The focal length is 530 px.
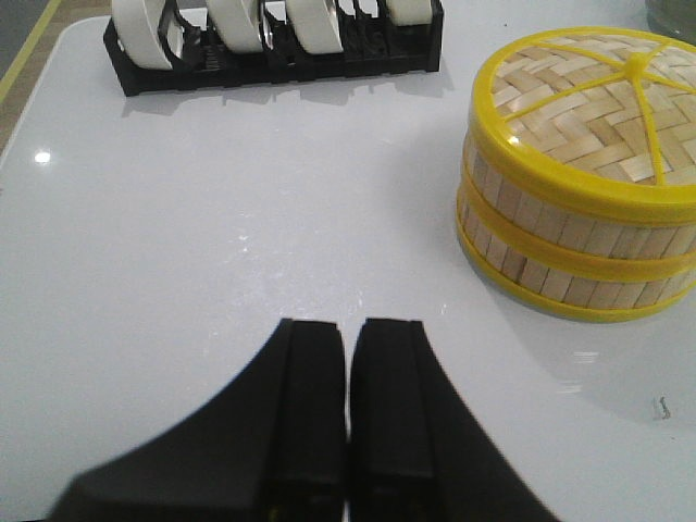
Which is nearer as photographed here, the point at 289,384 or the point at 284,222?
the point at 289,384

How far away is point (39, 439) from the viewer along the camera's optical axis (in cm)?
39.1

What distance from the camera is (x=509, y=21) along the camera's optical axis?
0.763 m

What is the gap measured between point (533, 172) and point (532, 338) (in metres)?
0.143

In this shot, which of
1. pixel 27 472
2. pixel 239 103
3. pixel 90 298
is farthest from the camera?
pixel 239 103

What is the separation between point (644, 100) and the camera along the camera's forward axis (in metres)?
0.375

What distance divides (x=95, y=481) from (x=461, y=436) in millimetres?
50

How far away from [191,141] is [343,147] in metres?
0.175

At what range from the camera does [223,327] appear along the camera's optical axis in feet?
1.468

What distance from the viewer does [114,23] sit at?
24.49 inches

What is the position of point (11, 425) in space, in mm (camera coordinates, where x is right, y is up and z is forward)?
(-251, -141, 399)

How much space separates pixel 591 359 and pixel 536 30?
506 mm

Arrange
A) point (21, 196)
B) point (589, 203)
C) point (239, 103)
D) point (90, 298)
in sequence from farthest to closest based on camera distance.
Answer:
point (239, 103) > point (21, 196) > point (90, 298) > point (589, 203)

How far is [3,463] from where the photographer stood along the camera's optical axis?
380 mm

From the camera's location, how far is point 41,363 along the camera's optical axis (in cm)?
43.3

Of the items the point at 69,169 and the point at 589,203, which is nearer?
the point at 589,203

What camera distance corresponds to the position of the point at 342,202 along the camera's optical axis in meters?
0.539

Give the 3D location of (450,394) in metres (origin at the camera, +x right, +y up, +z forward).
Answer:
(0.017, -0.027, 0.091)

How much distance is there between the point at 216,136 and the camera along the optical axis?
2.035 ft

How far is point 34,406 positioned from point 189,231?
194 millimetres

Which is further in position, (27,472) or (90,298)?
(90,298)

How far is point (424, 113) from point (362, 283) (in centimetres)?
25.9

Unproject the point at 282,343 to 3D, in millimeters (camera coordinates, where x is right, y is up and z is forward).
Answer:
(-13, -21, 103)
